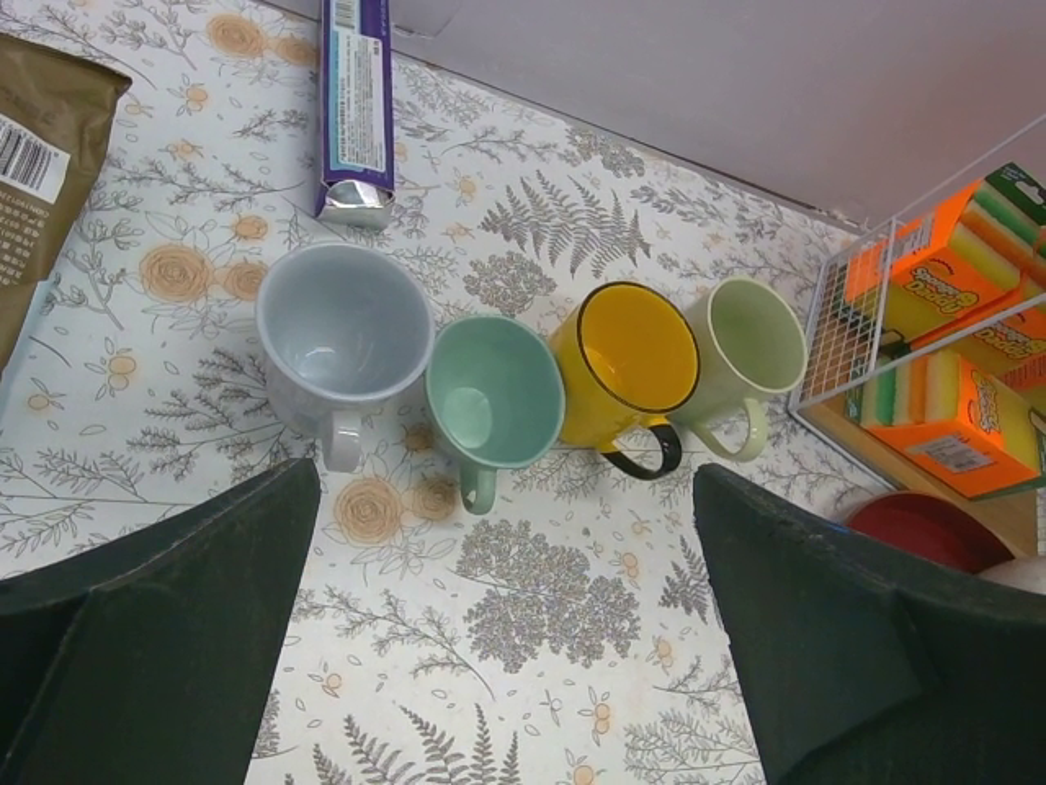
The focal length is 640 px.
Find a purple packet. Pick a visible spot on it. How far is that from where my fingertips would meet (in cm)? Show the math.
Where the fingertips would meet: pixel (504, 476), depth ≈ 14.9 cm
Purple packet: pixel (355, 98), depth ≈ 42.8 cm
Ahead = object depth - fingertip depth = 42.8 - 14.9 = 27.9 cm
Right of the fingertips ≈ -10.3 cm
Down from the fingertips ≈ -21.9 cm
Straight-line distance = sqrt(ahead^2 + right^2 + down^2) = sqrt(27.9^2 + (-10.3)^2 + (-21.9)^2) = 36.9 cm
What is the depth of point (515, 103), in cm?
54.8
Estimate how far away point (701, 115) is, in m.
0.588
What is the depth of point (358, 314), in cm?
35.0
